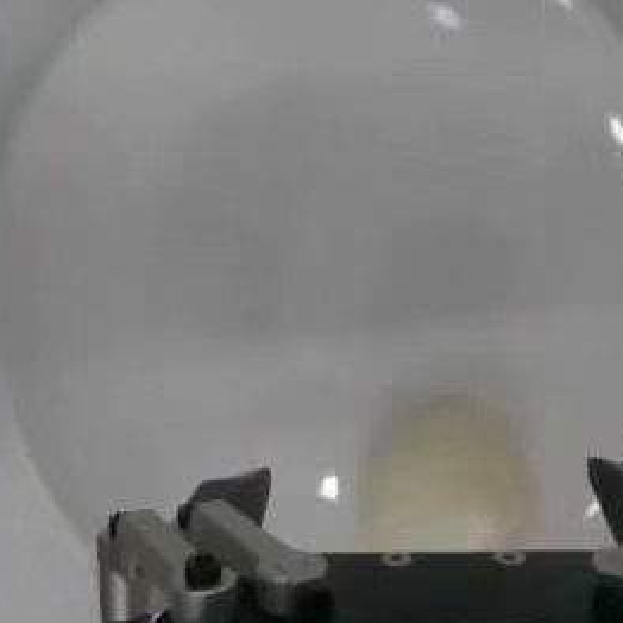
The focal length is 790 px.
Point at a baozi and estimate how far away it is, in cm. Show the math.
Location: (445, 472)
Edges: (360, 473), (531, 473)
Span in the image = 531 - 360 = 171 px
Real span ~ 7.9 cm
Distance = focal length * real span / span in the image = 790 * 7.9 / 171 = 36.5 cm
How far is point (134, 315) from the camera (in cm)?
30.7
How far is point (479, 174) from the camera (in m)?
0.355
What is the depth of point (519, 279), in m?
0.363
